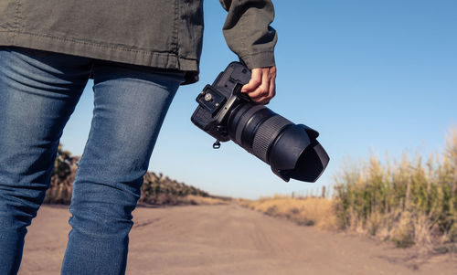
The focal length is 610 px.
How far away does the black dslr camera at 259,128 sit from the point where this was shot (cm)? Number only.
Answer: 98.9
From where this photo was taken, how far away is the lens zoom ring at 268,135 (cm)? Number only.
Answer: 98.5
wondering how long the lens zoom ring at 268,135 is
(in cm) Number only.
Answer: 7.5
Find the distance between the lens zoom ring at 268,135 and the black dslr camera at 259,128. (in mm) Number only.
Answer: 19
